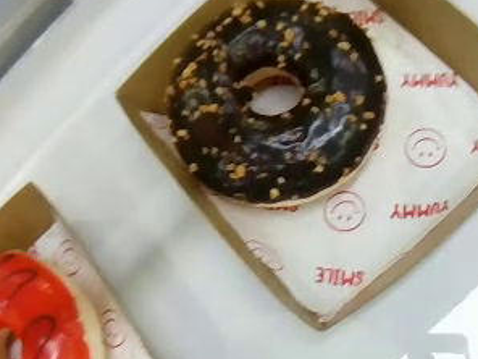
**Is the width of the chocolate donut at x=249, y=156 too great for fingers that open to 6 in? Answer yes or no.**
no

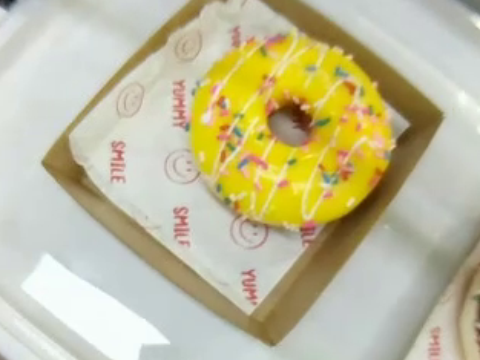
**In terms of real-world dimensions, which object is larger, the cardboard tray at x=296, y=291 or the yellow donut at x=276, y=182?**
cardboard tray

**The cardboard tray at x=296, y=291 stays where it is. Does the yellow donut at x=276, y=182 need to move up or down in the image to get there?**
down

